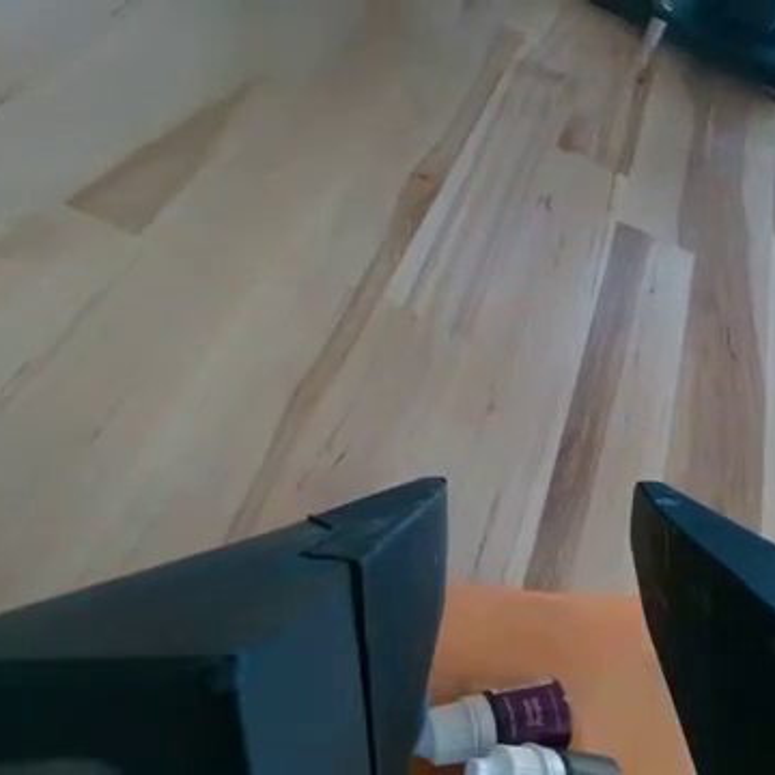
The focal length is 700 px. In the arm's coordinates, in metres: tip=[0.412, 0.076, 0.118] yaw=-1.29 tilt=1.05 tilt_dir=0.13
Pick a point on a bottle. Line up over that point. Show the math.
Bottle: pixel (509, 717)
Where the gripper would land: (408, 704)
Error right in the image ≈ 0.026 m
Error up in the image ≈ -0.005 m
Image right, in the arm's axes = (cos(yaw), sin(yaw)) = (cos(-1.29), sin(-1.29)) = (0.277, -0.961)
Image up, in the arm's axes = (-sin(yaw), cos(yaw)) = (0.961, 0.277)
Move = error right × image right + error up × image up = 0.026 × (0.277, -0.961) + (-0.005) × (0.961, 0.277) = (0.002, -0.026) m
Goal = tip + move = (0.412, 0.076) + (0.002, -0.026) = (0.414, 0.050) m
Length of the move = √(0.002² + (-0.026)²) = 0.026 m
Lined up to begin with (within 0.02 m)? 0.026 ≥ 0.02, so no
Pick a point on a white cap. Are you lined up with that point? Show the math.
White cap: pixel (457, 739)
Where the gripper would land: (408, 704)
Error right in the image ≈ 0.011 m
Error up in the image ≈ -0.012 m
Image right, in the arm's axes = (cos(yaw), sin(yaw)) = (cos(-1.29), sin(-1.29)) = (0.277, -0.961)
Image up, in the arm's axes = (-sin(yaw), cos(yaw)) = (0.961, 0.277)
Move = error right × image right + error up × image up = 0.011 × (0.277, -0.961) + (-0.012) × (0.961, 0.277) = (-0.008, -0.014) m
Goal = tip + move = (0.412, 0.076) + (-0.008, -0.014) = (0.404, 0.062) m
Length of the move = √((-0.008)² + (-0.014)²) = 0.016 m
Lined up (within 0.02 m)? 0.016 < 0.02, so yes
